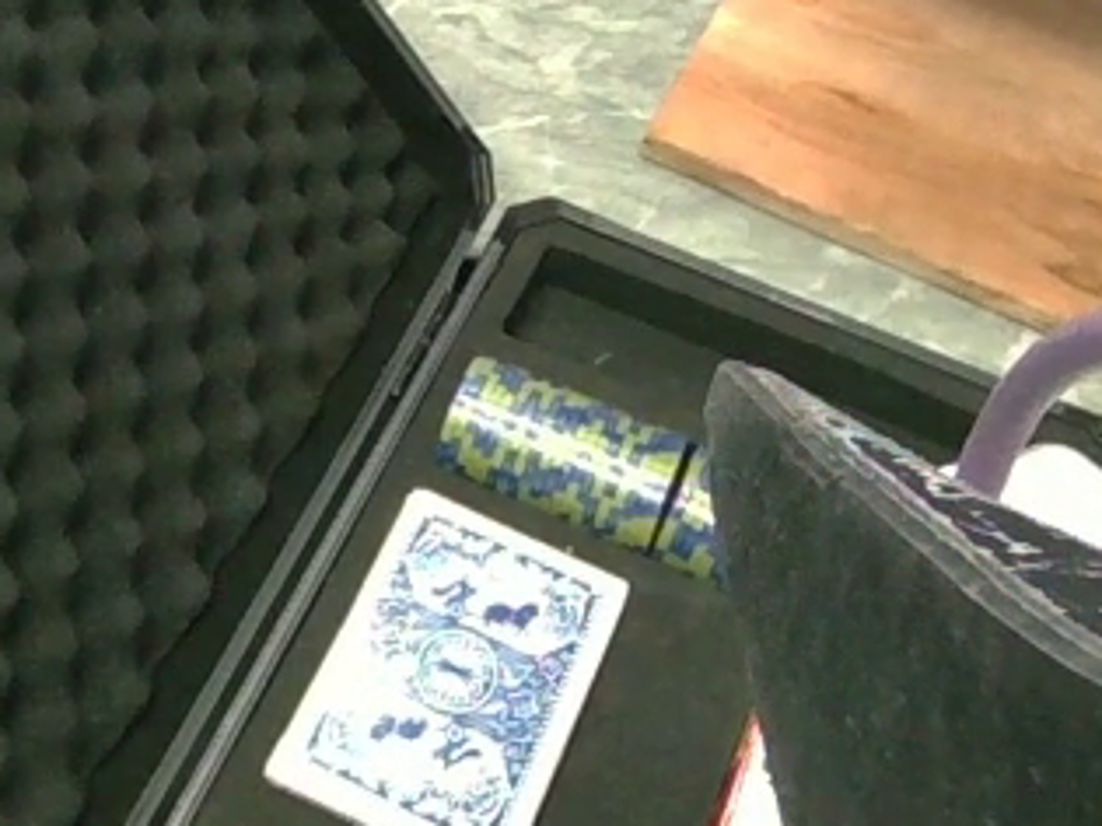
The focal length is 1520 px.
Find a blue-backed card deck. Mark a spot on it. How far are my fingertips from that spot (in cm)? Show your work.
Where the fingertips would meet: at (273, 393), depth ≈ 14.9 cm
Blue-backed card deck: at (428, 733), depth ≈ 38.8 cm
Ahead = object depth − fingertip depth = 38.8 − 14.9 = 23.9 cm
Right of the fingertips ≈ 3.0 cm
Down from the fingertips ≈ 11.6 cm
Straight-line distance = √(ahead² + right² + down²) = √(23.9² + 3.0² + 11.6²) = 26.7 cm
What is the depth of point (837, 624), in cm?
11.2
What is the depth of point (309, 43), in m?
0.478
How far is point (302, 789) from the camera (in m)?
0.381
